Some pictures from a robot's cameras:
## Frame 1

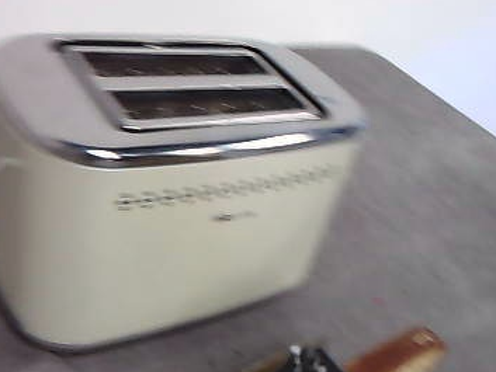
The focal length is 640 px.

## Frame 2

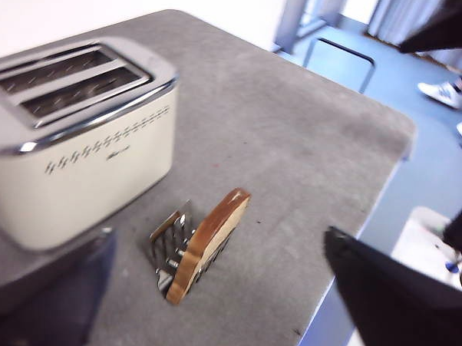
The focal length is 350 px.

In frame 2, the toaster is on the left.
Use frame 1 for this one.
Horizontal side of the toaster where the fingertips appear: right
